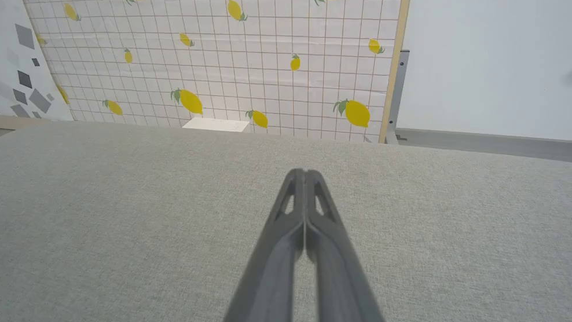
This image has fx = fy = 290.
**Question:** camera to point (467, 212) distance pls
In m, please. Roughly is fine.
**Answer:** The range from the camera to point (467, 212) is 0.29 meters.

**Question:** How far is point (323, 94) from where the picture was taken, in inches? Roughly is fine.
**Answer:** Measured from the camera, point (323, 94) is 36 inches away.

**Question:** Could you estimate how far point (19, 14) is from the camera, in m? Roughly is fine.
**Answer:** Looking through the camera, point (19, 14) is about 0.99 meters away.

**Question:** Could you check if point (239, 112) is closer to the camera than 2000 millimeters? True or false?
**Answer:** True

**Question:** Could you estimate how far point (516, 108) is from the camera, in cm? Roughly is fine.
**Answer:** The estimated depth of point (516, 108) from the camera is 94 centimeters.

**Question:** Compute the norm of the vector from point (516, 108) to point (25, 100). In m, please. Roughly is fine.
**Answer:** Between point (516, 108) and point (25, 100), the distance is 1.95 meters.

